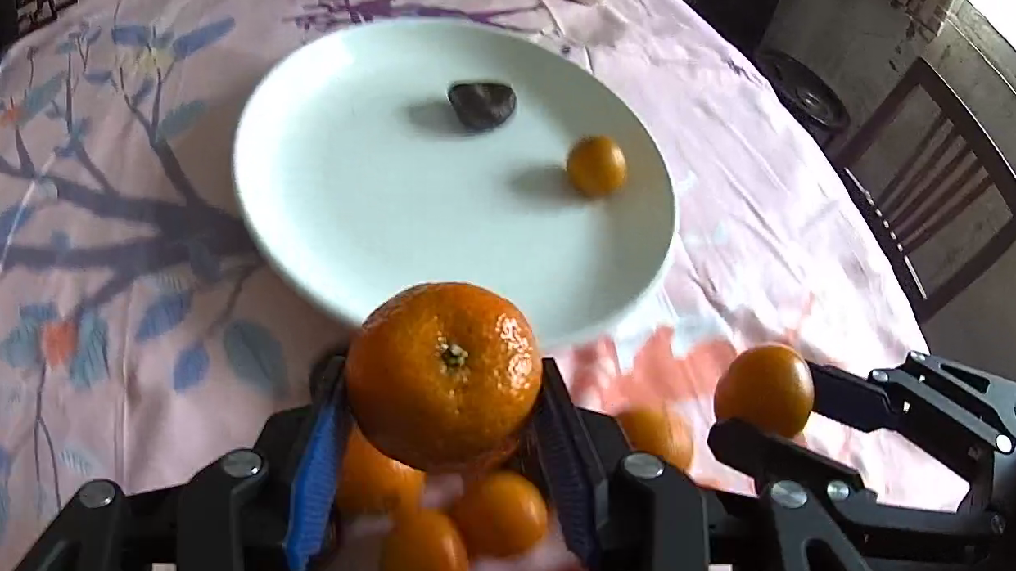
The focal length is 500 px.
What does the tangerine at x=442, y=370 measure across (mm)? 42 mm
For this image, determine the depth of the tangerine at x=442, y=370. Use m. 0.098 m
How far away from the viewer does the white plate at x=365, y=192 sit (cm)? 27.7 cm
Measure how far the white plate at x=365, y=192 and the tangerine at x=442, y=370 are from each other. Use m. 0.191 m
